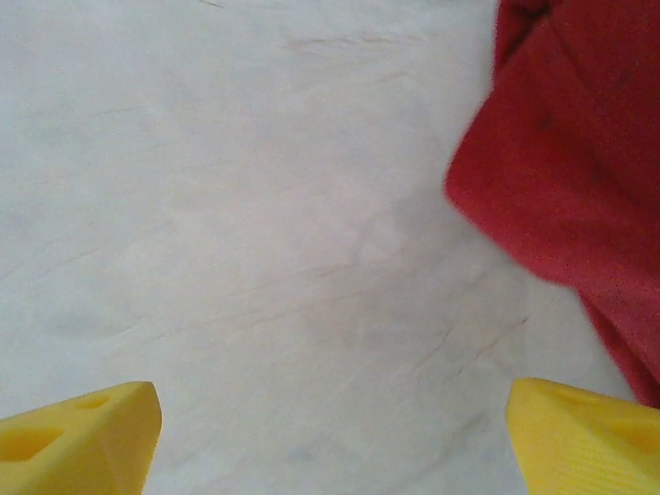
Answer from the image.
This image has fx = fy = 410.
0.047 m forward along the gripper axis — would that still leave it short of the red cloth at (578, 185)? Return a boolean. Answer: false
Sideways adjustment for the red cloth at (578, 185)? No need to be exact. Answer: 0.06 m to the right or so.
Work out whether, in its camera frame, the gripper shifts up or down to point straight at the red cloth at (578, 185). Answer: Shift up.
